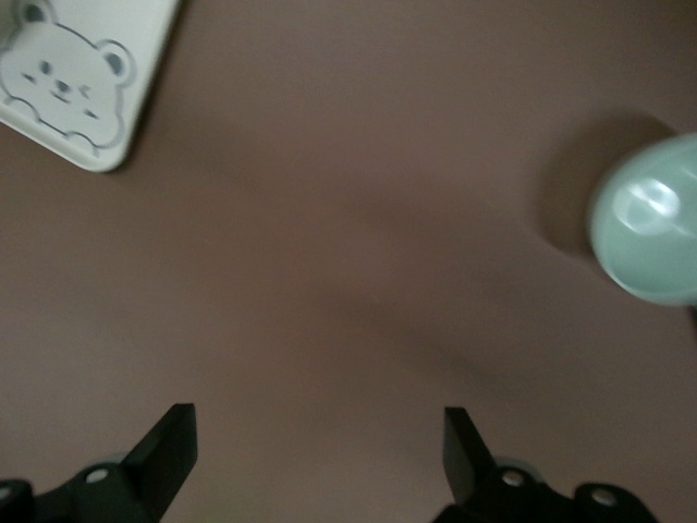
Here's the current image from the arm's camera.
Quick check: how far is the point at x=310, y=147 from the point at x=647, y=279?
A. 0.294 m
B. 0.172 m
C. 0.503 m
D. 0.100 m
A
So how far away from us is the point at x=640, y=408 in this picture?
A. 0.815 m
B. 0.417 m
B
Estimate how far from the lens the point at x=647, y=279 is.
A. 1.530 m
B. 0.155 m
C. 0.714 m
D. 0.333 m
D
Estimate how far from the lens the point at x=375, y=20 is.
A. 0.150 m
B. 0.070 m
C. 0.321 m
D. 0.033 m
C
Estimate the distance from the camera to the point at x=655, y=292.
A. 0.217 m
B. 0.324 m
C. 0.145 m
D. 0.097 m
B
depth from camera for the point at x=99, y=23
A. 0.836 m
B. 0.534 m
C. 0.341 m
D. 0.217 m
C
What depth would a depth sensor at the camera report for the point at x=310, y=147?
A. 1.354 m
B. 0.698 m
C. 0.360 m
C
